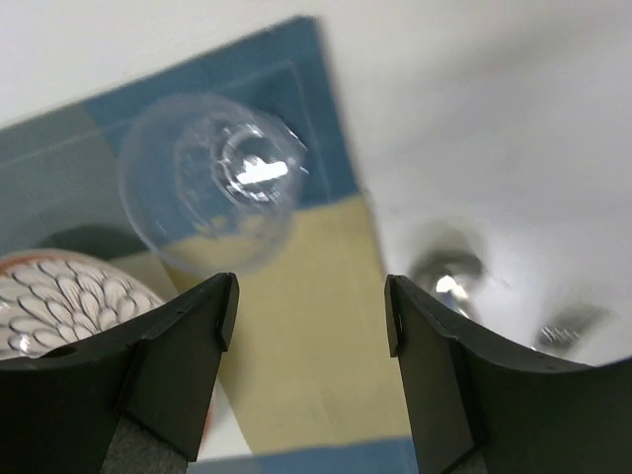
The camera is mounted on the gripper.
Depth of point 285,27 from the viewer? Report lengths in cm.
I'd estimate 22.5 cm.
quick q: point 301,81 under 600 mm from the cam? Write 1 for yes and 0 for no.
1
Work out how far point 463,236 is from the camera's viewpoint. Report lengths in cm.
It's 25.3 cm away.
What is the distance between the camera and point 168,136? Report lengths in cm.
Maybe 25.3 cm.
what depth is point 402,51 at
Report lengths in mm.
Estimated at 224 mm.
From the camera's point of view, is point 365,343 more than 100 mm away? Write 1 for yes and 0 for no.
1
